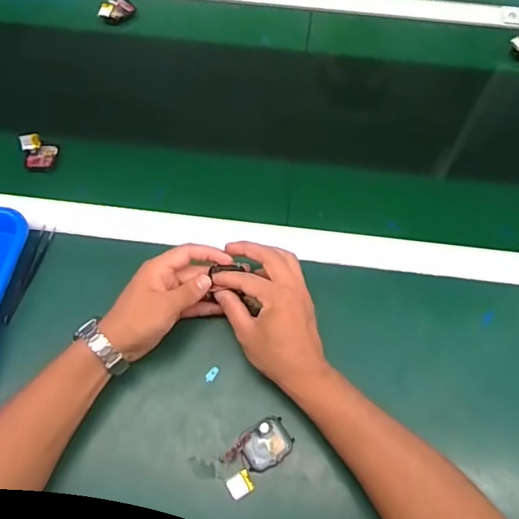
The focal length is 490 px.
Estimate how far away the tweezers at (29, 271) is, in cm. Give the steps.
Opposite edges: (44, 228), (1, 327)
Real span parallel to the image plane ≈ 11.9 cm
Span in pixels = sqrt((44 - 1)^2 + (327 - 228)^2) = 108 px
Depth = focal length * real span / span in pixels = 490 * 11.9 / 108 = 54.0 cm
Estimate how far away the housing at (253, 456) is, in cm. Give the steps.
Opposite edges: (284, 427), (225, 485)
Real span parallel to the image plane ≈ 7.6 cm
Span in pixels = sqrt((284 - 225)^2 + (485 - 427)^2) = 83 px
Depth = focal length * real span / span in pixels = 490 * 7.6 / 83 = 44.9 cm
